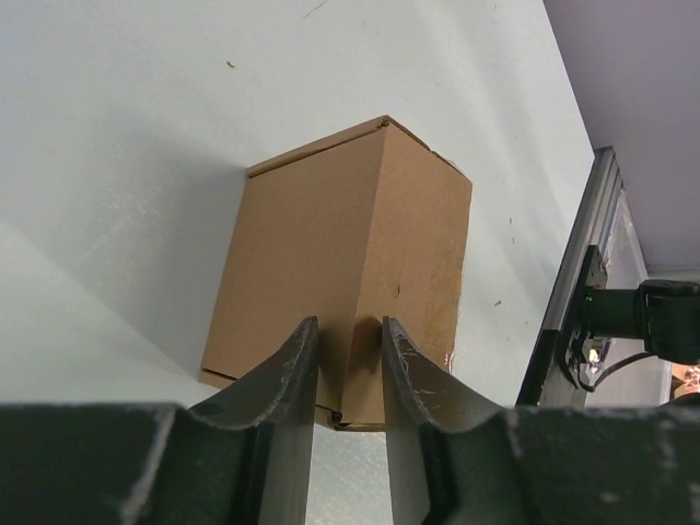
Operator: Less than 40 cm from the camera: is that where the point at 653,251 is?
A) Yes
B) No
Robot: B
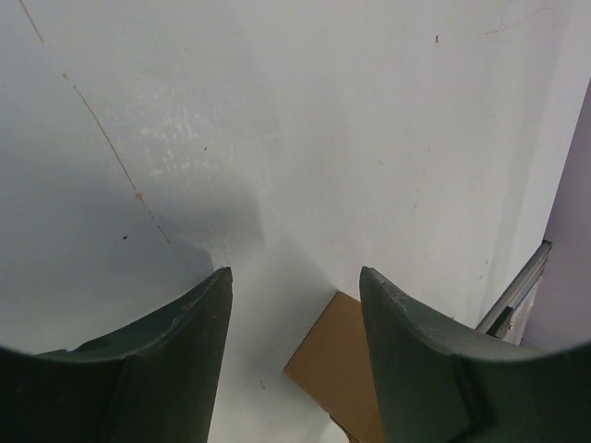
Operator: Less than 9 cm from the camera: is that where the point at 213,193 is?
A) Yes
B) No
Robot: B
